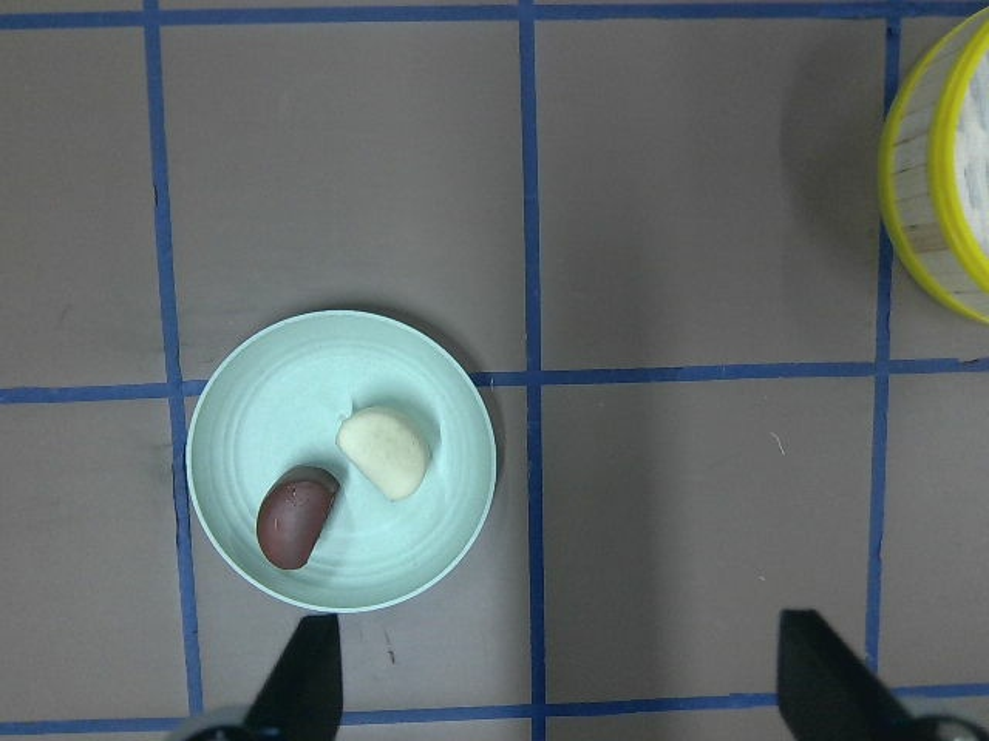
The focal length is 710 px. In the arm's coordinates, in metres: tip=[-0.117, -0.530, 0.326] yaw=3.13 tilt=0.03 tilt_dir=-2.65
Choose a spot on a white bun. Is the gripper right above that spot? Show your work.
White bun: at (384, 451)
Where the gripper would land: (505, 412)
Error right in the image: about -0.078 m
Error up in the image: about -0.018 m
Image right, in the arm's axes = (cos(yaw), sin(yaw)) = (cos(3.13), sin(3.13)) = (-1.000, 0.012)
Image up, in the arm's axes = (-sin(yaw), cos(yaw)) = (-0.012, -1.000)
Move = error right * image right + error up * image up = -0.078 * (-1.000, 0.012) + (-0.018) * (-0.012, -1.000) = (0.078, 0.017) m
New position = tip + move = (-0.117, -0.530) + (0.078, 0.017) = (-0.039, -0.513) m
Distance to move = sqrt(0.078^2 + 0.017^2) = 0.080 m
Lined up (within 0.02 m)? 0.080 >= 0.02, so no
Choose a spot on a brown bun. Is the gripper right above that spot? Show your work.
Brown bun: at (295, 521)
Where the gripper would land: (505, 412)
Error right in the image: about -0.133 m
Error up in the image: about -0.062 m
Image right, in the arm's axes = (cos(yaw), sin(yaw)) = (cos(3.13), sin(3.13)) = (-1.000, 0.012)
Image up, in the arm's axes = (-sin(yaw), cos(yaw)) = (-0.012, -1.000)
Move = error right * image right + error up * image up = -0.133 * (-1.000, 0.012) + (-0.062) * (-0.012, -1.000) = (0.134, 0.060) m
New position = tip + move = (-0.117, -0.530) + (0.134, 0.060) = (0.017, -0.470) m
Distance to move = sqrt(0.134^2 + 0.060^2) = 0.147 m
Lined up (within 0.02 m)? 0.147 >= 0.02, so no
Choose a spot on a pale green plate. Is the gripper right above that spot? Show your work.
Pale green plate: at (278, 419)
Where the gripper would land: (505, 412)
Error right in the image: about -0.153 m
Error up in the image: about -0.003 m
Image right, in the arm's axes = (cos(yaw), sin(yaw)) = (cos(3.13), sin(3.13)) = (-1.000, 0.012)
Image up, in the arm's axes = (-sin(yaw), cos(yaw)) = (-0.012, -1.000)
Move = error right * image right + error up * image up = -0.153 * (-1.000, 0.012) + (-0.003) * (-0.012, -1.000) = (0.153, 0.001) m
New position = tip + move = (-0.117, -0.530) + (0.153, 0.001) = (0.036, -0.529) m
Distance to move = sqrt(0.153^2 + 0.001^2) = 0.153 m
Lined up (within 0.02 m)? 0.153 >= 0.02, so no
